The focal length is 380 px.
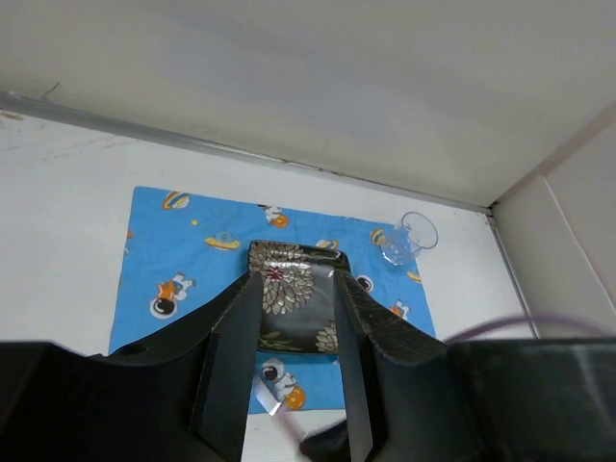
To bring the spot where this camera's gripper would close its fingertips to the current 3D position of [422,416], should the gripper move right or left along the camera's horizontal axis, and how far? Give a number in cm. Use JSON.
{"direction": "right", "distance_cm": 2.0}

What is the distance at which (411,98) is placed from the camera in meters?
0.71

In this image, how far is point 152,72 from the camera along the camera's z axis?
60.9 cm

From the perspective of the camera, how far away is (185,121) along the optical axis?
27.53 inches

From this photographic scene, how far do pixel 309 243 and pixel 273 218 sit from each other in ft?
0.27

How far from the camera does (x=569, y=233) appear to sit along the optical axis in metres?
0.85

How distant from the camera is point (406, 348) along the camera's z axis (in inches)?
2.87

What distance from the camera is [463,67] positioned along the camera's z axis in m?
0.67

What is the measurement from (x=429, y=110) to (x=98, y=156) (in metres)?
0.61

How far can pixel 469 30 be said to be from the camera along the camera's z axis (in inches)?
23.85

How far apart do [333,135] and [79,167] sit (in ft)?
1.51

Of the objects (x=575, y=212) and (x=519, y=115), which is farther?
(x=575, y=212)

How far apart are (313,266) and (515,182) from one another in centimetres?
63.8

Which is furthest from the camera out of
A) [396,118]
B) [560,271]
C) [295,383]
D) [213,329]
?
[560,271]

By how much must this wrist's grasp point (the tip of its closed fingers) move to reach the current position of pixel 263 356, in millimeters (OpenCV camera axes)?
(-65, 164, 416)

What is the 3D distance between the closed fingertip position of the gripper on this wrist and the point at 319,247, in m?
0.54

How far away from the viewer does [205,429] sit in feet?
0.23

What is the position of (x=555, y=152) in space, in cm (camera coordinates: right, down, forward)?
(58.1, -19.9, 88.4)

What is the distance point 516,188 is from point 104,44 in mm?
963

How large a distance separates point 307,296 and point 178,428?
0.58m

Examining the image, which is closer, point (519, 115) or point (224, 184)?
point (224, 184)

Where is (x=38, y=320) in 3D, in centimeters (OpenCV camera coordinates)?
(-34.4, 10.7, 47.2)

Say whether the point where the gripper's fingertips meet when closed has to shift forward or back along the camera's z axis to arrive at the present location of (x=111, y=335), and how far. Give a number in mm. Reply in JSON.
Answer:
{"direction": "forward", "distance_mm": 347}

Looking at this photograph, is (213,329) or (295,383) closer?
(213,329)

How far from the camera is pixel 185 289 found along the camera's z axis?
1.866 ft

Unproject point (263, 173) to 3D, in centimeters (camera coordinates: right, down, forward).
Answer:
(-9.5, -12.5, 75.6)

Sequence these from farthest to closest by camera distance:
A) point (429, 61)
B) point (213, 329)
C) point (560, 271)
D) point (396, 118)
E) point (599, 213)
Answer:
1. point (560, 271)
2. point (599, 213)
3. point (396, 118)
4. point (429, 61)
5. point (213, 329)
